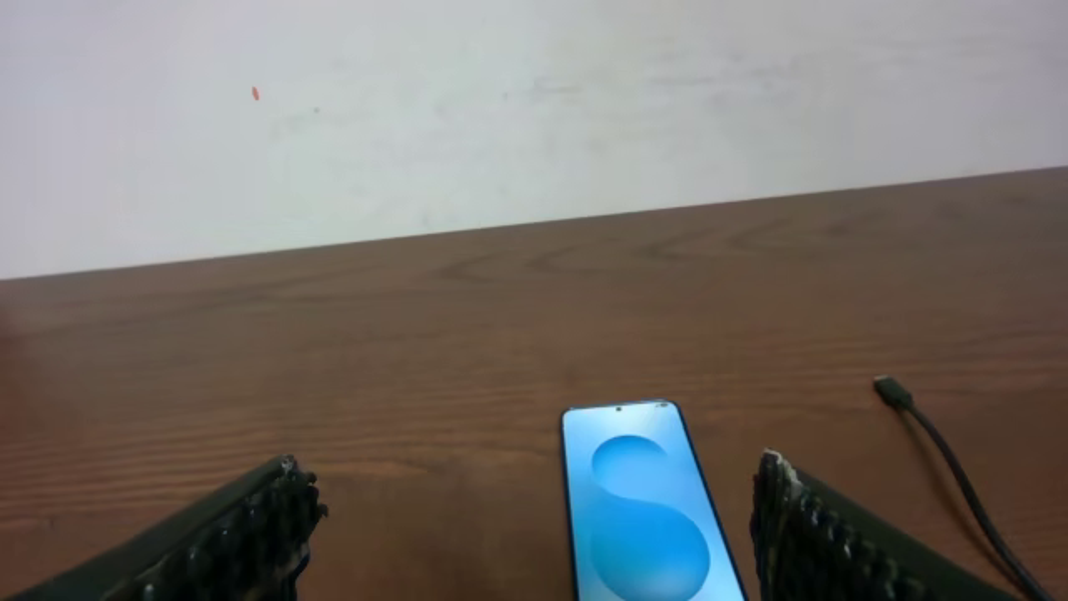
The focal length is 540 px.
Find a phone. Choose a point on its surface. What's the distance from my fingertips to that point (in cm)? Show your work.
Where the fingertips would meet: pixel (532, 493), depth ≈ 9.5 cm
Phone: pixel (651, 553), depth ≈ 25.3 cm
Ahead = object depth - fingertip depth = 25.3 - 9.5 = 15.8 cm
Right of the fingertips ≈ 5.4 cm
Down from the fingertips ≈ 8.5 cm
Distance = √(ahead² + right² + down²) = √(15.8² + 5.4² + 8.5²) = 18.7 cm
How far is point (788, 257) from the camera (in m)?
0.51
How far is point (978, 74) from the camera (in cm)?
59.7
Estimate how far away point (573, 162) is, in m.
0.59
